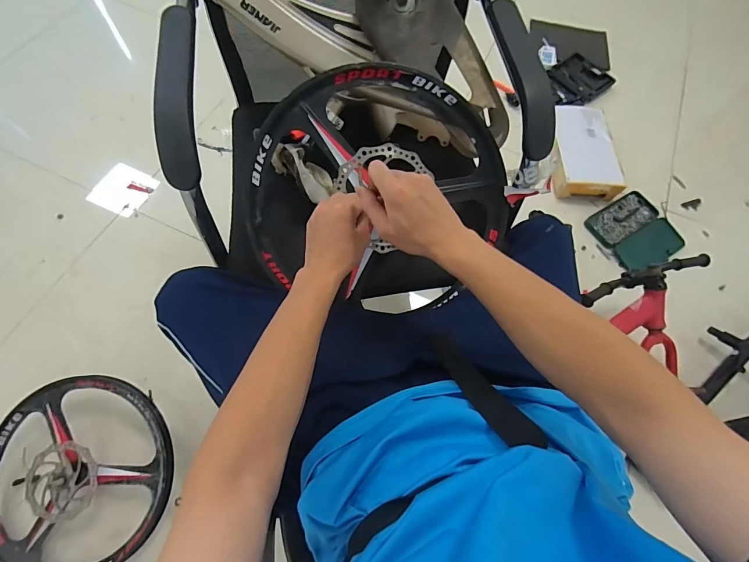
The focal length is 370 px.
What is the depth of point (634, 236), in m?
1.208
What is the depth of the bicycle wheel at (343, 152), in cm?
56.9
